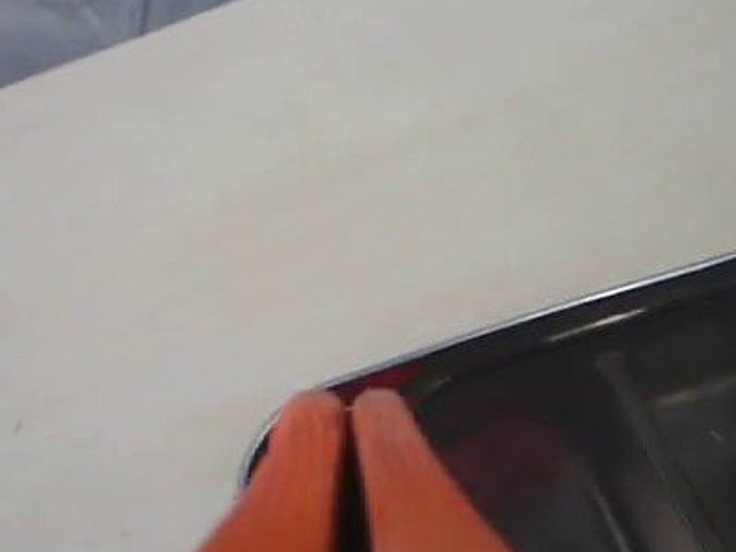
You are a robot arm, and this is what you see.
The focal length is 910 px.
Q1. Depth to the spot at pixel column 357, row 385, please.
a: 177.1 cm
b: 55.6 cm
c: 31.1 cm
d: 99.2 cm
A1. c: 31.1 cm

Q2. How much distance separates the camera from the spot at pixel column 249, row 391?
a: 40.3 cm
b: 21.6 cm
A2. a: 40.3 cm

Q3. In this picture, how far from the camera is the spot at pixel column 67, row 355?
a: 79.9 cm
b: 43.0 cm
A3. b: 43.0 cm

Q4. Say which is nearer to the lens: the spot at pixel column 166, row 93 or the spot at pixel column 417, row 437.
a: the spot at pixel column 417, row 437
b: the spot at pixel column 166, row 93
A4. a: the spot at pixel column 417, row 437

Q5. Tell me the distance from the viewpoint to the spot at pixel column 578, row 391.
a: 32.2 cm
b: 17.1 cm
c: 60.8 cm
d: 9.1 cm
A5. a: 32.2 cm

